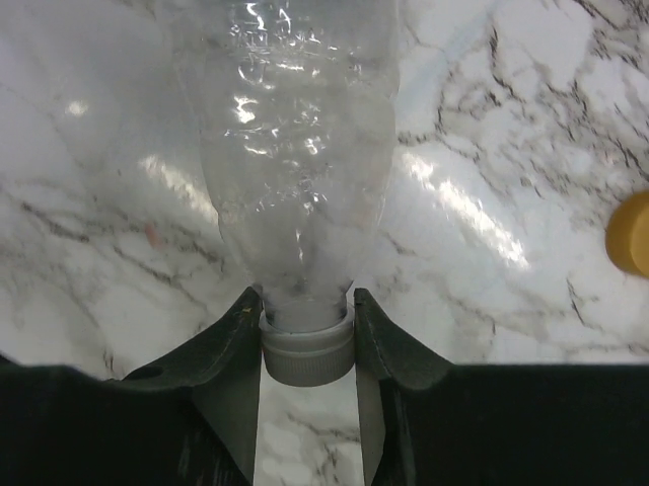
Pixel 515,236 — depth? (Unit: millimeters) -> 174
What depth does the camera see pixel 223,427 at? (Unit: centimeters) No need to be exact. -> 8
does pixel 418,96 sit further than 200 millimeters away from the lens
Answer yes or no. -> No
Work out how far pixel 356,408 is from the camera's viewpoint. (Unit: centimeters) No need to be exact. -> 19
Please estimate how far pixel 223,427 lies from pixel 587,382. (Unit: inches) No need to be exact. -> 3
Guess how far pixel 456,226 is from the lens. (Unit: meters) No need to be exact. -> 0.17
